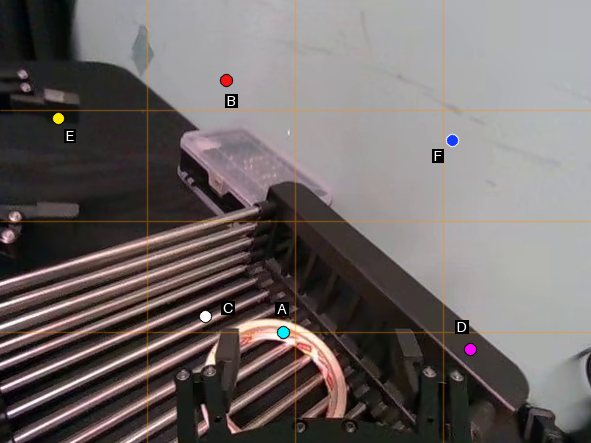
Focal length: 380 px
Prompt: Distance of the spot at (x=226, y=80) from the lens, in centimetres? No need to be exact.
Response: 48 cm

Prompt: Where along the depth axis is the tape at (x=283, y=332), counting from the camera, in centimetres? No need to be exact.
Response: 28 cm

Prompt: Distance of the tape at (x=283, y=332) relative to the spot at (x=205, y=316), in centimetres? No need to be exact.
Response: 6 cm

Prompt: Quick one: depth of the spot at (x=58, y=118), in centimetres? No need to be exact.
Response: 24 cm

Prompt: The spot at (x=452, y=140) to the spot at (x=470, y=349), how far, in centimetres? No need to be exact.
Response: 16 cm

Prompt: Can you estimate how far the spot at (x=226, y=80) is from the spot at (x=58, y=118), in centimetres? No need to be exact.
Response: 28 cm

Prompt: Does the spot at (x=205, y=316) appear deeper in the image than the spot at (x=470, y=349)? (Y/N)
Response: Y

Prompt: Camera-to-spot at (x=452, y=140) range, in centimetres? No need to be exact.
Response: 29 cm

